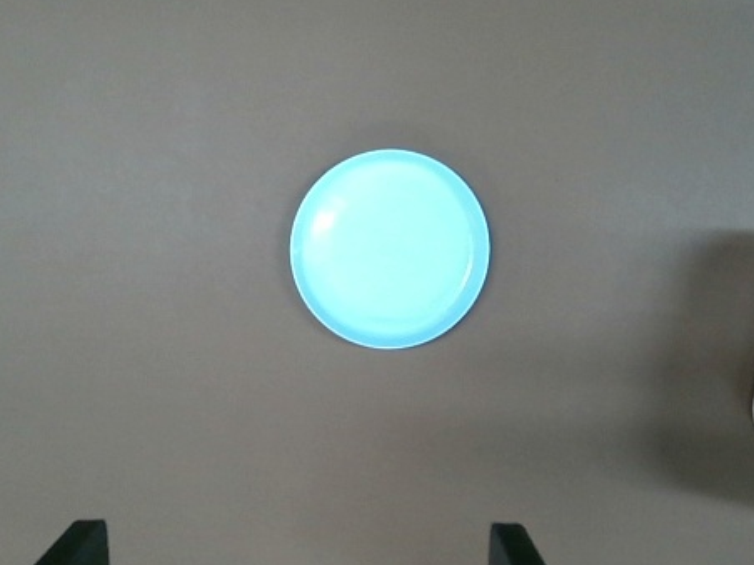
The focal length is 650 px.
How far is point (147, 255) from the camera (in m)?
0.64
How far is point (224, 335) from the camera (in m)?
0.64
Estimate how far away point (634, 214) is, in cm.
60.6
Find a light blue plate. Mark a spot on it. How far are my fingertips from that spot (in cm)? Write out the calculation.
Where the fingertips would meet: at (298, 559), depth ≈ 16.4 cm
Light blue plate: at (391, 234), depth ≈ 61.4 cm
Forward = object depth - fingertip depth = 61.4 - 16.4 = 45.0 cm
Right of the fingertips ≈ 6.0 cm
Down from the fingertips ≈ -13.9 cm
Distance = √(forward² + right² + down²) = √(45.0² + 6.0² + (-13.9)²) = 47.5 cm
